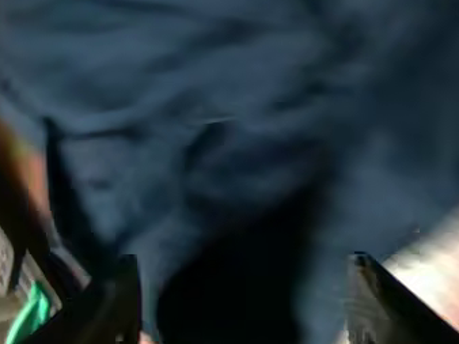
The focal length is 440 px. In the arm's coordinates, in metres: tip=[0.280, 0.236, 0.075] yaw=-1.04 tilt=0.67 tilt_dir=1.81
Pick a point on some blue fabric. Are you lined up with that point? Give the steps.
Blue fabric: at (292, 52)
Where the gripper would land if lowered vertically: (380, 181)
Offset right in the picture ≈ -0.036 m
Offset up in the picture ≈ 0.044 m
Picture right, in the arm's axes = (cos(yaw), sin(yaw)) = (cos(-1.04), sin(-1.04)) = (0.506, -0.862)
Picture up, in the arm's axes = (-sin(yaw), cos(yaw)) = (0.862, 0.506)
Move = offset right × picture right + offset up × picture up = -0.036 × (0.506, -0.862) + 0.044 × (0.862, 0.506) = (0.020, 0.053) m
Goal = tip + move = (0.280, 0.236) + (0.020, 0.053) = (0.300, 0.289) m
Distance to move = √(0.020² + 0.053²) = 0.057 m
Lined up (within 0.02 m)? 0.057 ≥ 0.02, so no
